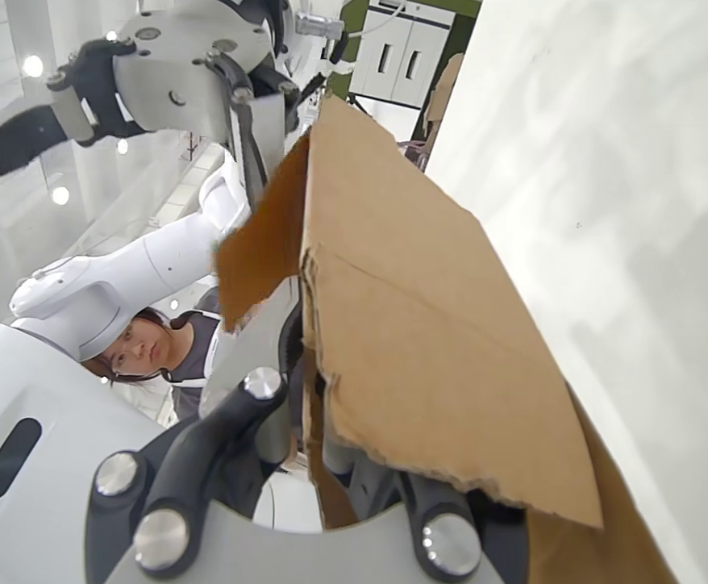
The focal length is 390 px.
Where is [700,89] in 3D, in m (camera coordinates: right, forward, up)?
(0.175, 0.186, 0.101)

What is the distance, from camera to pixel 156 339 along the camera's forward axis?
2.851 ft

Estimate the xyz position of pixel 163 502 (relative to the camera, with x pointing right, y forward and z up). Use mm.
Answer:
(-31, 60, -34)

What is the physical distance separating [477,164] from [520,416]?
0.408 m

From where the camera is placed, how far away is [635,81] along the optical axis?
228 millimetres

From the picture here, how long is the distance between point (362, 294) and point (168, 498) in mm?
51

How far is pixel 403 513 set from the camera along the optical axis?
6.6 centimetres

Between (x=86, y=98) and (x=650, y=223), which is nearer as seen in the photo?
(x=86, y=98)

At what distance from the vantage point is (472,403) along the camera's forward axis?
0.080m

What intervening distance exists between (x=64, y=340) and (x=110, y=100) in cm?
41.5

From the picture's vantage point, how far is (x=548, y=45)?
32.2 cm

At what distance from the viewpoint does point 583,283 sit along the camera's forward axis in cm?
25.8

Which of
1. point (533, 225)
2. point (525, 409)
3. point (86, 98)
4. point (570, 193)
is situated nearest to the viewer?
point (525, 409)

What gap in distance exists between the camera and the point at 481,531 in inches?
2.74

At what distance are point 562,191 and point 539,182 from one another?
1.31 inches

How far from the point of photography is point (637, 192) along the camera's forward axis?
0.222 metres

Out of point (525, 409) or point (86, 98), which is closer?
point (525, 409)

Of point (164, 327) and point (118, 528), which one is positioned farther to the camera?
point (164, 327)

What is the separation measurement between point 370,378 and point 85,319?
0.554m

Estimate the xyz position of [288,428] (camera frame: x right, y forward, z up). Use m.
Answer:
(-0.015, 0.085, -0.030)

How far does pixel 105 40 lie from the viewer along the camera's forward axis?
15.6 centimetres

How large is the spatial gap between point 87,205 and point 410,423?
250.74 inches

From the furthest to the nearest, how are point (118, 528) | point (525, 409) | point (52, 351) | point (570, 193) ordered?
point (52, 351), point (570, 193), point (525, 409), point (118, 528)
